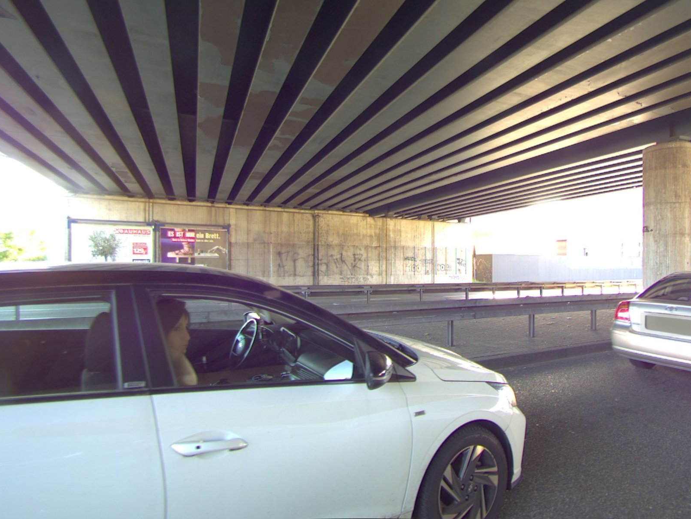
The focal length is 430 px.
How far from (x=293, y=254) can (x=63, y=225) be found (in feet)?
39.1

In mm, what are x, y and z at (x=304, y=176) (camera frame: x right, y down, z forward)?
(-1821, -3520, 19024)

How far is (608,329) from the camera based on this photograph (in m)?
5.59

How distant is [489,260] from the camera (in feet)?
118

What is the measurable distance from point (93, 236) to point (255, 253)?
27.0ft

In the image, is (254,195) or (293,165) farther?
(254,195)

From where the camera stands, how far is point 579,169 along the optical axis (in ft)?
57.6

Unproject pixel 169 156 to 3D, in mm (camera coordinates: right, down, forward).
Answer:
(-6394, -3575, 15836)

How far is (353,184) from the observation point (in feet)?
70.1

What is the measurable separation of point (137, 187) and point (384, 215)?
15458 millimetres

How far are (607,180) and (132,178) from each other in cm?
2203

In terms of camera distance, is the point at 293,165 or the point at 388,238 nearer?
the point at 293,165

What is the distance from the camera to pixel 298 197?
25.0 metres

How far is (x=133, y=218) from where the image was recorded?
2237 centimetres

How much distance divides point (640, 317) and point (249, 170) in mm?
15593

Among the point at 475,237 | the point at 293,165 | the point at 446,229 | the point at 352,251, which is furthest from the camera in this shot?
the point at 475,237

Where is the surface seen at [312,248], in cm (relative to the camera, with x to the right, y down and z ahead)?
(-210, -66, 2763)

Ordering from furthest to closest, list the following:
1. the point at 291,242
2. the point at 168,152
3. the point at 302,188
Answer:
the point at 291,242 > the point at 302,188 > the point at 168,152

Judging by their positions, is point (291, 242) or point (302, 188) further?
point (291, 242)

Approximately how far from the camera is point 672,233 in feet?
38.0

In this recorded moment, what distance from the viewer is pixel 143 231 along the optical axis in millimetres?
23074

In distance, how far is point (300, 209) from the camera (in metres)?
27.2

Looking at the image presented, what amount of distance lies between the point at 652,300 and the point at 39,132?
1778cm
